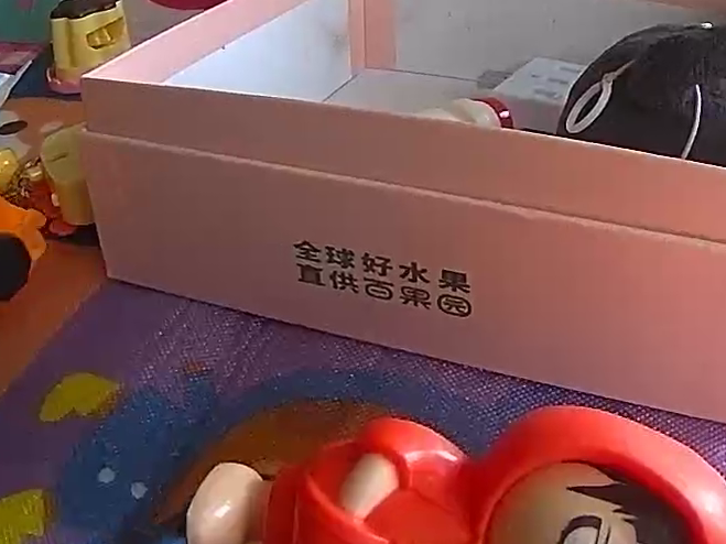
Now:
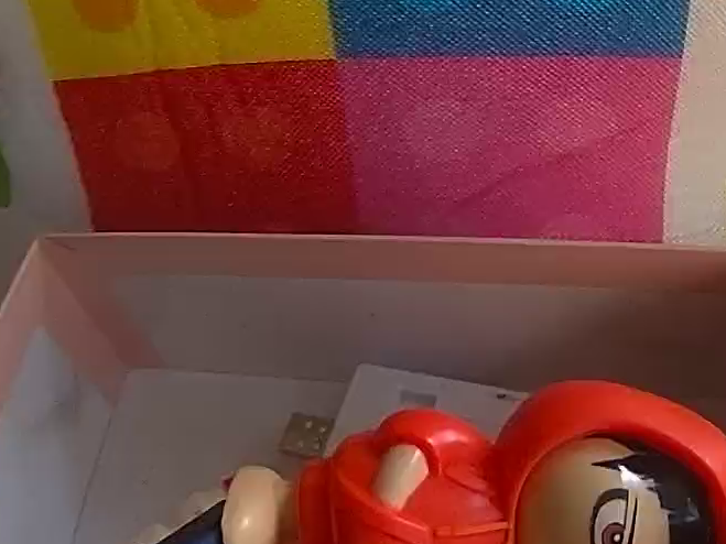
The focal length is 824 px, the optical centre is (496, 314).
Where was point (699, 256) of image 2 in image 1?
out of view
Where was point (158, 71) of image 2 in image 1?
out of view
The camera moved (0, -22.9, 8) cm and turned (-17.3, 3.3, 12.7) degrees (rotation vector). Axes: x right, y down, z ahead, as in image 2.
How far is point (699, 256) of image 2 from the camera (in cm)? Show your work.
In image 1: out of view, so can't triangulate
Depth by eye ≈ 18.1 cm
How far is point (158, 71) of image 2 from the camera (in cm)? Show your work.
In image 1: out of view, so can't triangulate
Depth by eye ≈ 23.0 cm
